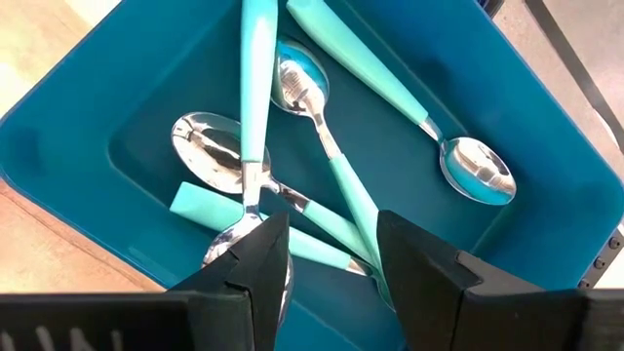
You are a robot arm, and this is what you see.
Estimate the camera's range to the spot at [440, 128]. Report lengths in inches. Answer in JSON. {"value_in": 8.7}
Work out how far the spot at [130, 67] is from the spot at [230, 71]. Report lengths in inches. Answer in JSON. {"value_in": 2.1}
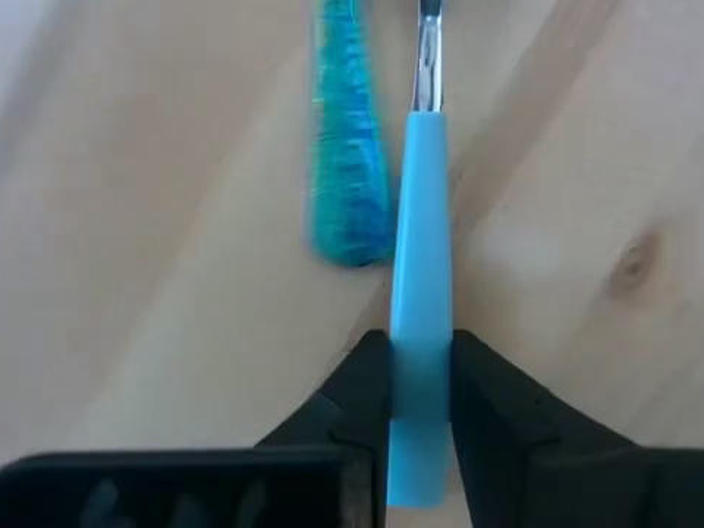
Estimate the camera's range to the spot at [462, 297]. Report lengths in inches. Answer in JSON. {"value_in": 4.3}
Work out how far the spot at [316, 172] is from the spot at [370, 401]. Report lengths in inches. Answer in JSON. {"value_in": 2.2}
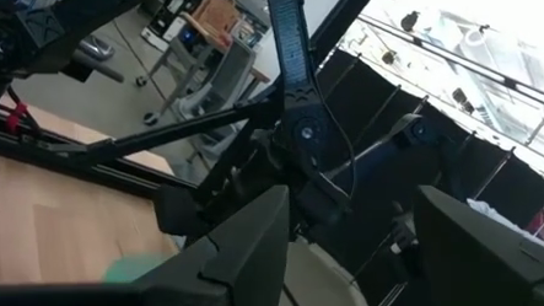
Estimate the camera's range to the spot at [242, 111]. Report lengths in inches. Answer in JSON. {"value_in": 26.3}
Work out how far the spot at [242, 111] is from the spot at [76, 246]. Report lengths in inches. Answer in JSON. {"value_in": 12.3}
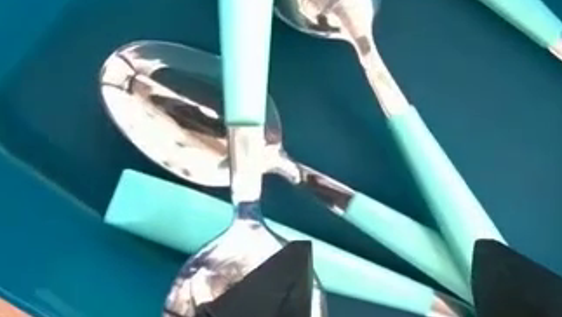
Estimate the camera's range to the spot at [401, 215]. Report lengths in inches. Answer in JSON. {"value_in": 7.5}
Work out how far the spot at [197, 53] is from the spot at [33, 100]. Report lengths in inches. Answer in JSON. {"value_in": 2.1}
